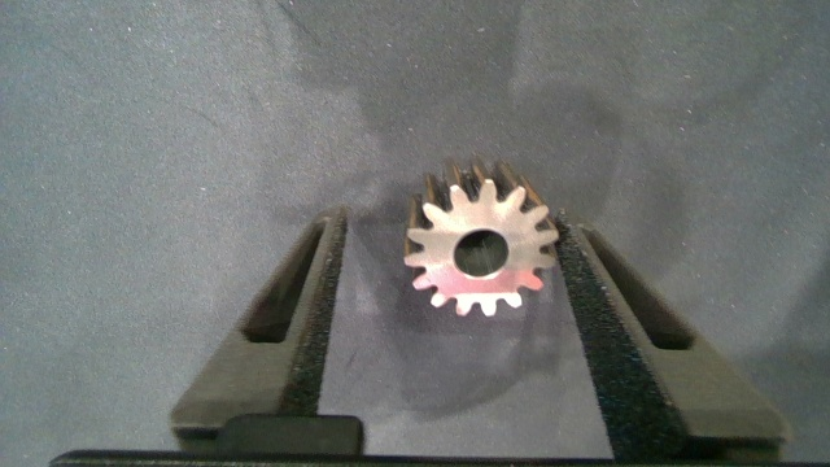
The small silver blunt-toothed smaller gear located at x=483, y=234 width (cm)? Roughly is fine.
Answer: 4 cm
